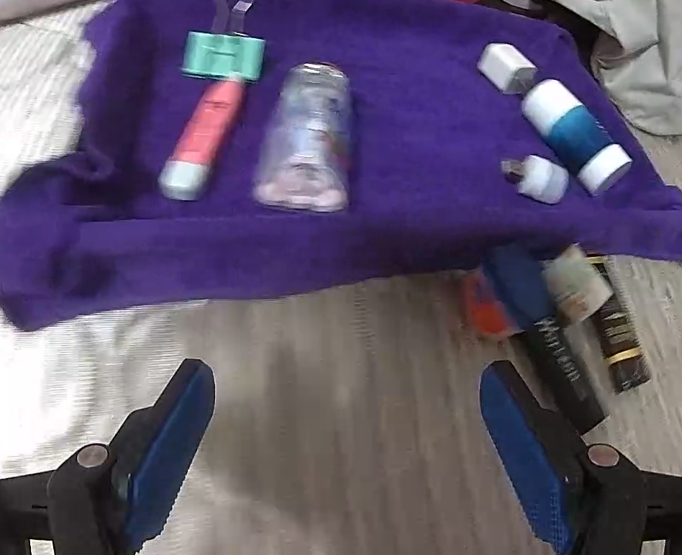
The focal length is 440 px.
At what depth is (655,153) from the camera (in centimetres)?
31.3

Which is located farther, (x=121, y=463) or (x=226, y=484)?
(x=226, y=484)

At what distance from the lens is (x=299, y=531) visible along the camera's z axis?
0.457 ft

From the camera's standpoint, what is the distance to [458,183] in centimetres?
22.9

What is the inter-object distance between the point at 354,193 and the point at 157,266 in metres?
0.101

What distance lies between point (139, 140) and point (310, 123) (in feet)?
0.297

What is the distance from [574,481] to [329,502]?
0.337ft

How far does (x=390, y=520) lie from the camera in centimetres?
14.6

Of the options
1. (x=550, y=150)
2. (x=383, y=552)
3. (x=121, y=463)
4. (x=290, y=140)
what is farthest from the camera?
(x=550, y=150)

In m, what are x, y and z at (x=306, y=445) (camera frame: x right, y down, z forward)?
(-0.013, 0.062, 0.156)

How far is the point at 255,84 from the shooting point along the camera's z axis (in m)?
0.237

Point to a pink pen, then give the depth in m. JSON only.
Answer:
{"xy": [204, 137], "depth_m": 0.196}

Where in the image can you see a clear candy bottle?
(308, 144)

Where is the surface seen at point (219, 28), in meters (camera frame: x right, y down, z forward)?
(-0.073, -0.146, 0.225)

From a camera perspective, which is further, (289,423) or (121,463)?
(289,423)

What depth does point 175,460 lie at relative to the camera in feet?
0.280

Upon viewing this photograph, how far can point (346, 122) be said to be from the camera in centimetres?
19.7

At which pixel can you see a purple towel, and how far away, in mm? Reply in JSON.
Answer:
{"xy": [391, 90], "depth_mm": 258}

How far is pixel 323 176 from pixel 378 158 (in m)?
0.057

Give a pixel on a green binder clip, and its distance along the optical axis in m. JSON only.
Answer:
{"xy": [222, 55], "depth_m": 0.227}

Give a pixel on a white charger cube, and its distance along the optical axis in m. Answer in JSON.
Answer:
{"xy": [506, 66], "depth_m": 0.268}

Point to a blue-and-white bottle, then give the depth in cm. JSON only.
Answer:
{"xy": [575, 133], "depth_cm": 23.6}

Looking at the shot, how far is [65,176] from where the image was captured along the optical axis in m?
0.142
